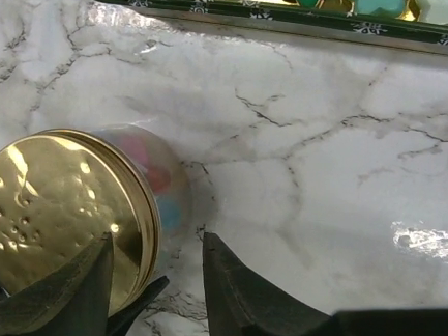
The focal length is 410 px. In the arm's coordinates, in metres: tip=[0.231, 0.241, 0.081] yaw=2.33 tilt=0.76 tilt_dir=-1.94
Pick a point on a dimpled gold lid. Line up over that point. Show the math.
Dimpled gold lid: at (52, 193)
Spot straight below the gripper: (168, 235)
Offset right in the image ≈ -0.044 m
Offset up in the image ≈ 0.016 m
Image right, in the arm's axes = (cos(yaw), sin(yaw)) = (cos(2.33), sin(2.33)) = (-0.688, 0.725)
Image up, in the arm's axes = (-sin(yaw), cos(yaw)) = (-0.725, -0.688)
Move = offset right × image right + offset up × image up = -0.044 × (-0.688, 0.725) + 0.016 × (-0.725, -0.688) = (0.019, -0.043) m
New position = tip + move = (0.231, 0.241) + (0.019, -0.043) = (0.250, 0.198) m
Length of the move = √(0.019² + (-0.043)²) = 0.047 m
Lined up before the move (within 0.02 m)? 0.047 ≥ 0.02, so no
